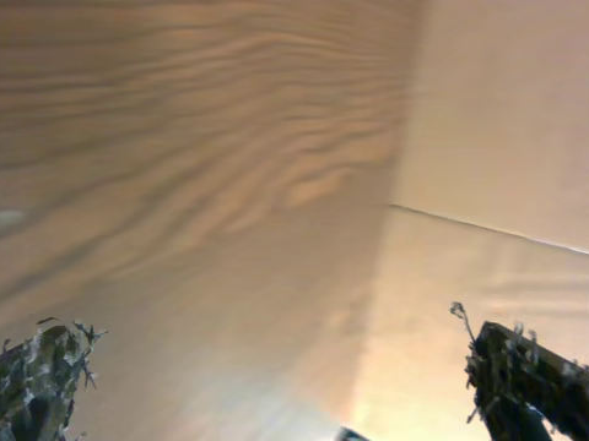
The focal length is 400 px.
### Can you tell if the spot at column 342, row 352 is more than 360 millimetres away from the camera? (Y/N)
Y

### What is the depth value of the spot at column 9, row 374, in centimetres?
About 7.0 centimetres from the camera.

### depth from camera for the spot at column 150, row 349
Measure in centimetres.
Somewhere near 22.3 centimetres.

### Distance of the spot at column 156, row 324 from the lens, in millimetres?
It's 222 millimetres away.

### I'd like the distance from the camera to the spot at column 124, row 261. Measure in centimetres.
I'd estimate 19.1 centimetres.

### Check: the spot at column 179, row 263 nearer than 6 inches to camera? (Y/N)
N

